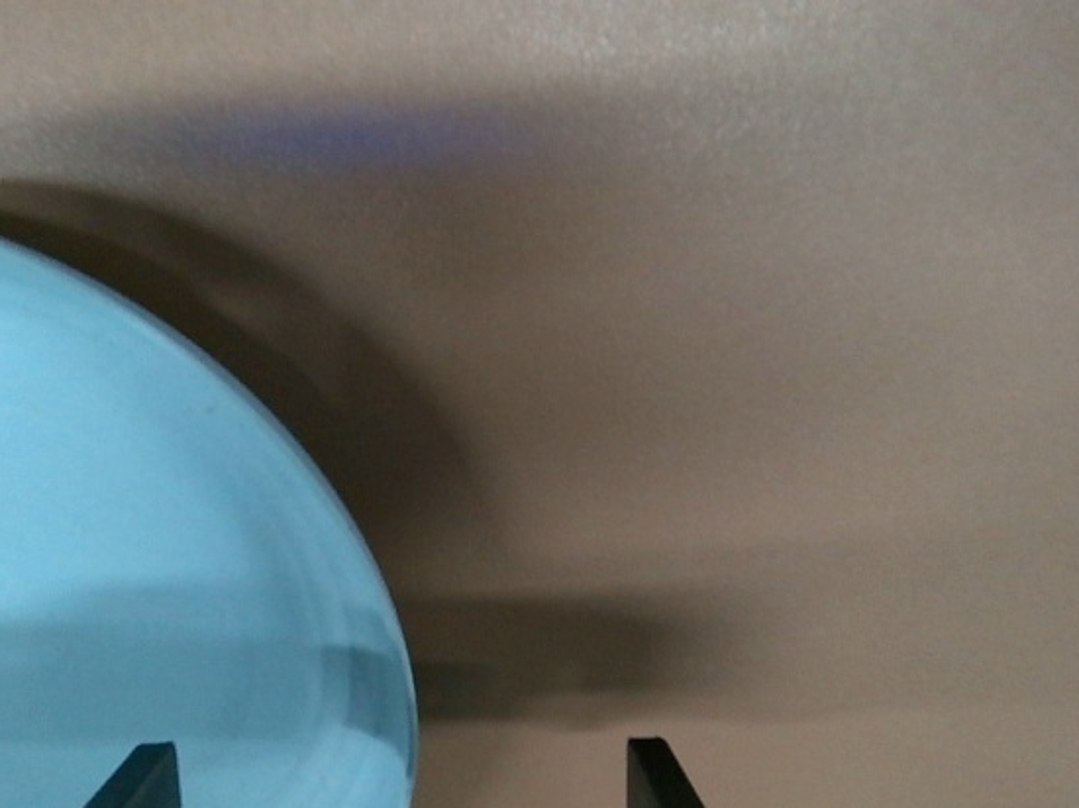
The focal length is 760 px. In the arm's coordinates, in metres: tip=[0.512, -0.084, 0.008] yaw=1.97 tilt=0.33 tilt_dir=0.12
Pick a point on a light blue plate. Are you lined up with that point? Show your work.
Light blue plate: at (87, 554)
Going straight down, the gripper lands at: (406, 750)
Gap right in the image ≈ -0.071 m
Gap up in the image ≈ 0.038 m
Image right, in the arm's axes = (cos(yaw), sin(yaw)) = (cos(1.97), sin(1.97)) = (-0.389, 0.921)
Image up, in the arm's axes = (-sin(yaw), cos(yaw)) = (-0.921, -0.389)
Move = gap right × image right + gap up × image up = -0.071 × (-0.389, 0.921) + 0.038 × (-0.921, -0.389) = (-0.007, -0.080) m
Target = tip + move = (0.512, -0.084) + (-0.007, -0.080) = (0.505, -0.164) m
Distance to move = √((-0.007)² + (-0.080)²) = 0.080 m
Lined up (within 0.02 m)? 0.080 ≥ 0.02, so no
